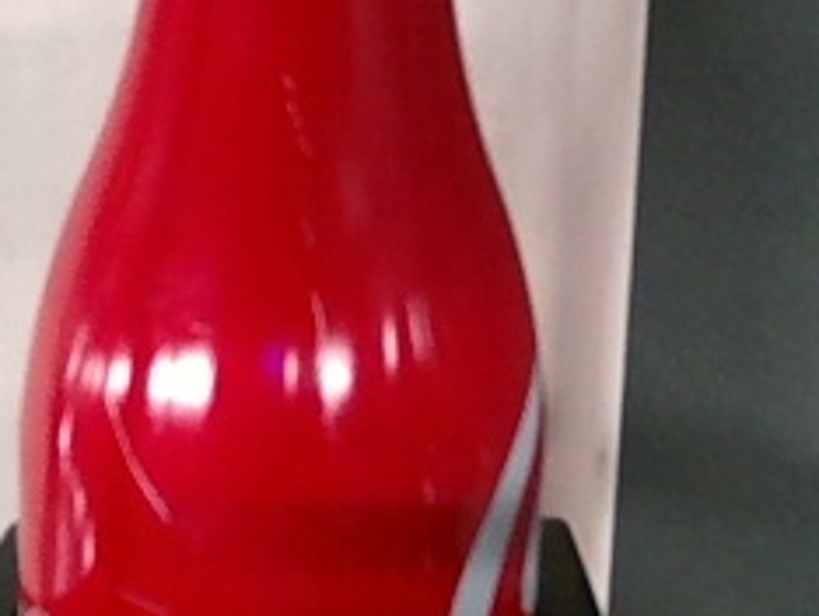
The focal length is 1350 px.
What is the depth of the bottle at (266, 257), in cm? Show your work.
Real span ~ 4.0 cm
Edge pixels: (57, 257), (516, 257)
Span in pixels = 516 - 57 = 459 px
Depth = focal length * real span / span in pixels = 1350 * 4.0 / 459 = 11.8 cm
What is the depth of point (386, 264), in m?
0.110
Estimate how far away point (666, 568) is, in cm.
20.2
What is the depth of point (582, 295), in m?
0.198
